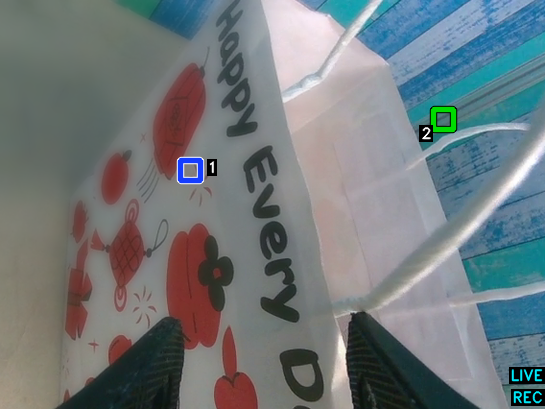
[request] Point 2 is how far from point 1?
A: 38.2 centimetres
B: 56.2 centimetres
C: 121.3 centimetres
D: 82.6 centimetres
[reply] D
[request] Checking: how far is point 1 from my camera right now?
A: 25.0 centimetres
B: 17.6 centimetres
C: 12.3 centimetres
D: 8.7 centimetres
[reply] B
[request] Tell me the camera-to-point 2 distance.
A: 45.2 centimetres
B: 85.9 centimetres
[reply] B
